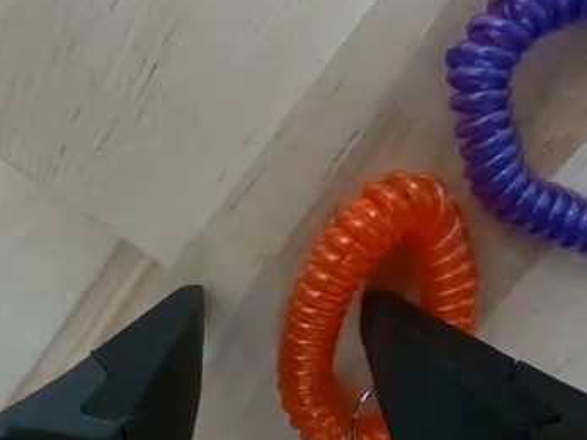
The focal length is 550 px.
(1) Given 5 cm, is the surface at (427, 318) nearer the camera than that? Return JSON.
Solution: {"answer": false}
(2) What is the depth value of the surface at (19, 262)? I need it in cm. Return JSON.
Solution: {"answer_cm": 10}
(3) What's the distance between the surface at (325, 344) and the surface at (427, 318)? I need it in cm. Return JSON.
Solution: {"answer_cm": 2}
